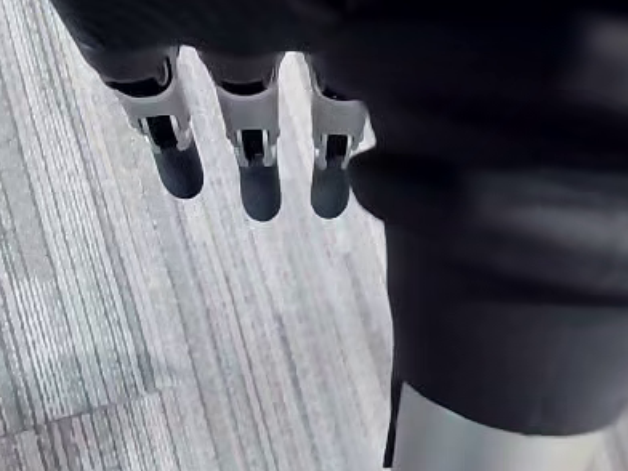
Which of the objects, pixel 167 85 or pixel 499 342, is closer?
pixel 499 342

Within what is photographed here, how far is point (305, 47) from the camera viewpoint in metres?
0.079

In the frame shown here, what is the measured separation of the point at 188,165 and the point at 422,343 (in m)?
0.115

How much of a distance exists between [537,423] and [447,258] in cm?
3.0

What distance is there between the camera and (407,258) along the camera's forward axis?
71 mm

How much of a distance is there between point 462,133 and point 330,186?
11.8 centimetres

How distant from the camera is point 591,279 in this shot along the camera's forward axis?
2.30 inches

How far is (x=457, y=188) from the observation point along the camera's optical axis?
0.060 m

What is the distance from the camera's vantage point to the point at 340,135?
5.93 inches

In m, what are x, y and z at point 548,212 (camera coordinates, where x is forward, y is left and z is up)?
(0.057, -0.028, 0.003)

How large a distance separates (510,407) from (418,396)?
16 mm

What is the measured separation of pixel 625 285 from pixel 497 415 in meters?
0.026

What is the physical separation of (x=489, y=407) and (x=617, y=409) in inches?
1.02

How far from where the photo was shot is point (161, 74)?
0.122m

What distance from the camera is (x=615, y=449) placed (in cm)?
69.1

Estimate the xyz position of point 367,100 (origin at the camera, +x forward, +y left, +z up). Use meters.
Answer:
(0.068, -0.007, 0.018)

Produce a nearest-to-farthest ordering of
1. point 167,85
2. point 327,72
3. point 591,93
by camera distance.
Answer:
point 591,93 → point 327,72 → point 167,85

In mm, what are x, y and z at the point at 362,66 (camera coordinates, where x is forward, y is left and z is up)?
(65, -6, 22)

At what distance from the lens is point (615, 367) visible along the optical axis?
68 mm

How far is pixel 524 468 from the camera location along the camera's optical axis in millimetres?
72

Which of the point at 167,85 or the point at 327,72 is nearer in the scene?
the point at 327,72

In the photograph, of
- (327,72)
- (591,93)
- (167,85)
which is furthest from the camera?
(167,85)

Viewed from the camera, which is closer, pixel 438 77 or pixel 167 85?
pixel 438 77
